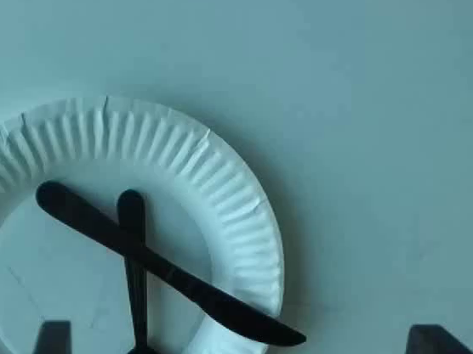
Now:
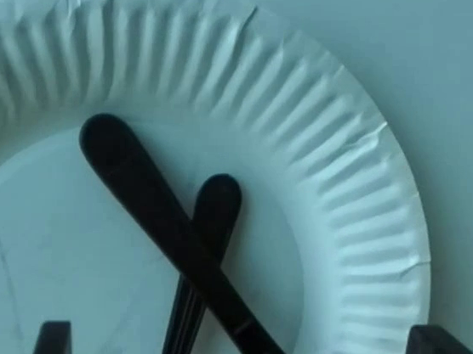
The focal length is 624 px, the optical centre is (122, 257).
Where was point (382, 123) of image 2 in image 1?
[207, 131]
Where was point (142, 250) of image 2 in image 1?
[97, 249]
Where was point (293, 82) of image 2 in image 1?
[145, 127]
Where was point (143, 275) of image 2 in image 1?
[102, 264]
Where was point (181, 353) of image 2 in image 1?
[142, 300]
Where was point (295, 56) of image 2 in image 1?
[140, 113]
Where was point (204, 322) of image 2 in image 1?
[148, 278]
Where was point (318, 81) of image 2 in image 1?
[160, 121]
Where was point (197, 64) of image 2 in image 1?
[86, 138]
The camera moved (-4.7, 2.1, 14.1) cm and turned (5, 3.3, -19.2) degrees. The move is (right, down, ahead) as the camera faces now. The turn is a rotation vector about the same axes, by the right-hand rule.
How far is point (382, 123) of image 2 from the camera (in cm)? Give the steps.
Match in image 1: (207, 131)
Lens distortion: small
Corrected for the turn = (207, 131) rotated by (-5, -3.3, 19.2) degrees = (197, 215)
Shift in x = 197 - 382 = -185 px
Pixels from centre = 197 - 122 = 75 px
Depth = (focal length × move right - pixels from centre × move ahead) / shift = (624 × (-4.7) - 75 × 14.1) / (-185) = (-2932.8 - 1057.5) / (-185) = -3990.3 / (-185) = 21.6 cm
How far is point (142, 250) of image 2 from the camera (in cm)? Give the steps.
Match in image 1: (97, 249)
Lens distortion: small
Corrected for the turn = (97, 249) rotated by (-5, -3.3, 19.2) degrees = (56, 289)
Shift in x = 56 - 142 = -86 px
Pixels from centre = 56 - 122 = -66 px
Depth = (focal length × move right - pixels from centre × move ahead) / shift = (624 × (-4.7) - (-66) × 14.1) / (-86) = (-2932.8 - (-930.6)) / (-86) = -2002.2 / (-86) = 23.3 cm
